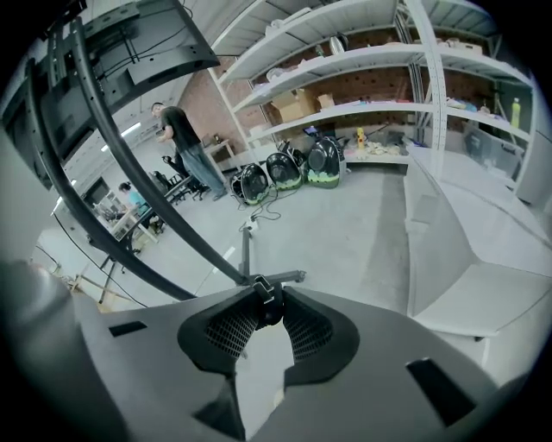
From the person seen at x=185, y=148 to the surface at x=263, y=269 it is 188 cm.
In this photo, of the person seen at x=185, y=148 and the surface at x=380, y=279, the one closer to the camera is the surface at x=380, y=279.
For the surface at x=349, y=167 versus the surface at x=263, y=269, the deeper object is the surface at x=349, y=167.
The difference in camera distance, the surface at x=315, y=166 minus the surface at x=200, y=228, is -53 cm.
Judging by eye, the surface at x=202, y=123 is 261 cm from the camera.
